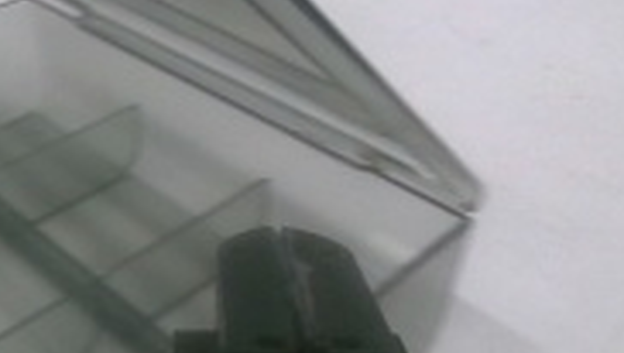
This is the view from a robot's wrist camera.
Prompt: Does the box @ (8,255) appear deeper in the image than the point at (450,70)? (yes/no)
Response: No

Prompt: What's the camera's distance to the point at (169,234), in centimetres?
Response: Roughly 23 centimetres from the viewpoint.

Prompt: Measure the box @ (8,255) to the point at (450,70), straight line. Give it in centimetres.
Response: Somewhere around 20 centimetres.

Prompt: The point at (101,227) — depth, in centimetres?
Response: 23 centimetres, roughly.

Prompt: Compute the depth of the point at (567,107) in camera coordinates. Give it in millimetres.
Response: Depth: 304 millimetres.

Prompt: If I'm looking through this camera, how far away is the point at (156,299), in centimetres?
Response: Depth: 20 centimetres.

